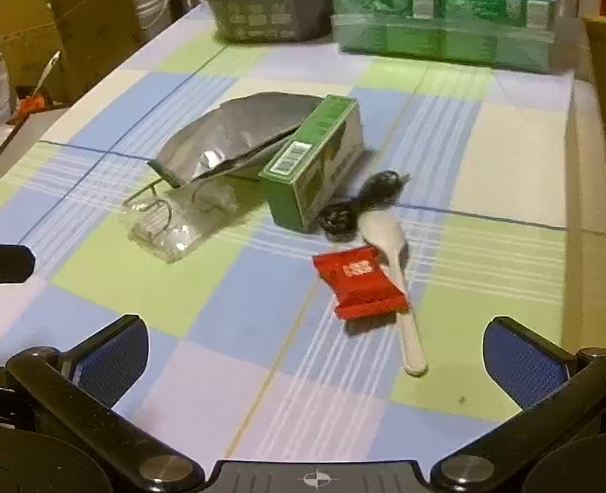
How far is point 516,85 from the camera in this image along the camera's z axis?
20.39 inches

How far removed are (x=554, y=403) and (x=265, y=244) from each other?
34.4 cm

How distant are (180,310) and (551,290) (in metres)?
0.267

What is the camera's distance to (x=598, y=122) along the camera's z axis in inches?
10.00

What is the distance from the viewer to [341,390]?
307 mm

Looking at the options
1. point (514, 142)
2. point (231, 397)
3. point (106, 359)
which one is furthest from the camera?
point (514, 142)

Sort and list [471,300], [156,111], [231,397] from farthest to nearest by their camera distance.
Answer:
[156,111], [471,300], [231,397]

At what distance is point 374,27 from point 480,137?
208 millimetres

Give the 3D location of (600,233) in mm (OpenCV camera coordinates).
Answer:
(146, -4, 224)

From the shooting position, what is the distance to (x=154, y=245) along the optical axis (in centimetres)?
42.0

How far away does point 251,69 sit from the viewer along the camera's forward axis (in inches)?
24.26

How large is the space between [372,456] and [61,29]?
1.250 metres

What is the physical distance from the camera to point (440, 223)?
0.398m

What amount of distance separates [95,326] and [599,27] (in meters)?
0.472

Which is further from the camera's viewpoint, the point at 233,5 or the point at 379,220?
the point at 233,5

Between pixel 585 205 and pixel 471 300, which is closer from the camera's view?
pixel 585 205

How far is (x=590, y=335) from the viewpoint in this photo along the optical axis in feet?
0.708

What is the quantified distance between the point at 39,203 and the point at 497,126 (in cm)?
47.2

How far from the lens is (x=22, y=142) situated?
96.0 cm

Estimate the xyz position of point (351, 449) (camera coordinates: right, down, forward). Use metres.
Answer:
(0.027, 0.117, 0.279)

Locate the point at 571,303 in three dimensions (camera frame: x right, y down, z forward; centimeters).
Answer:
(16.5, 3.8, 28.8)

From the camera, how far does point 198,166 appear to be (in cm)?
40.4

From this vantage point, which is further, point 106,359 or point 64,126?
point 64,126
